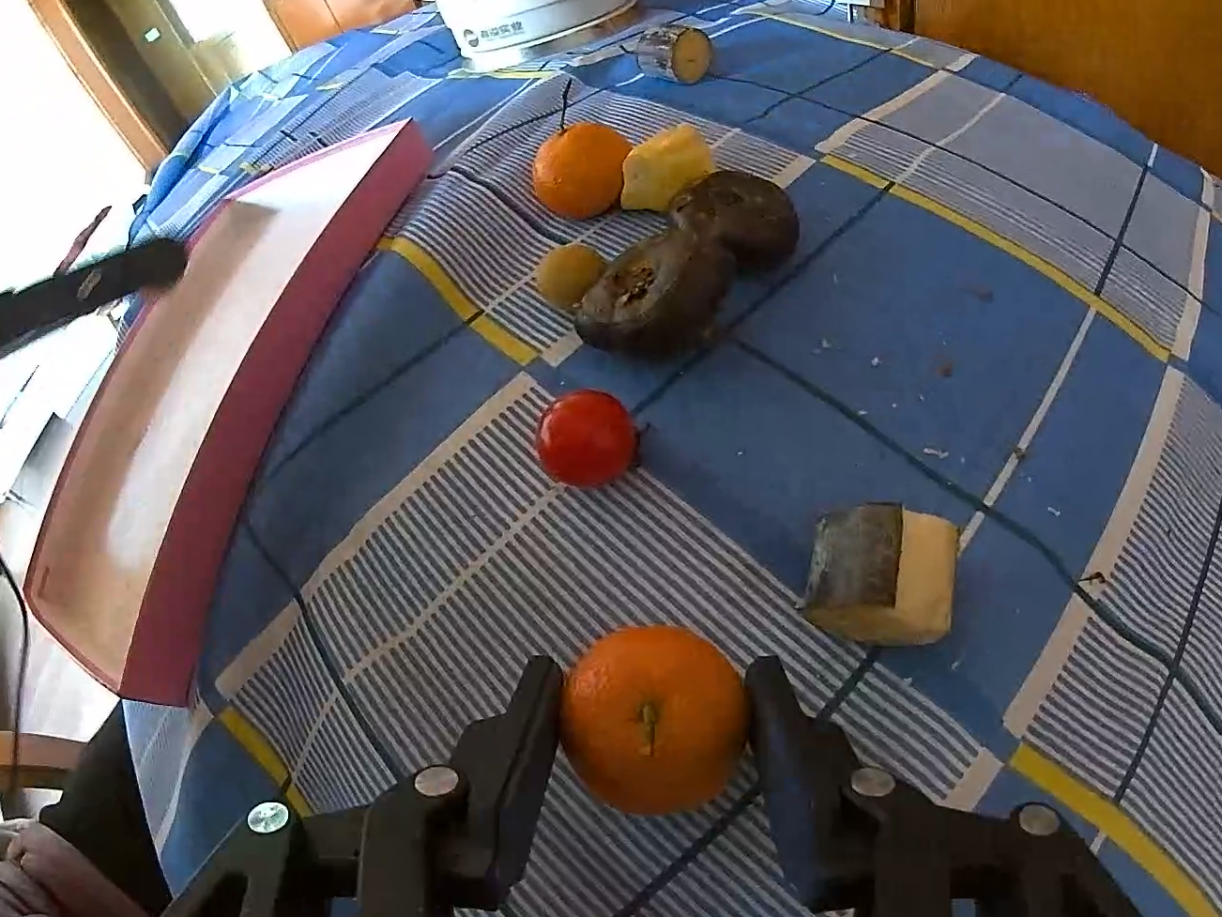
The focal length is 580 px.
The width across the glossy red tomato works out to 0.026 meters.
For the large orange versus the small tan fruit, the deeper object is the small tan fruit.
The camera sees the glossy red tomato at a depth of 0.144 meters.
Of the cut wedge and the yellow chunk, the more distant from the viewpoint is the yellow chunk.
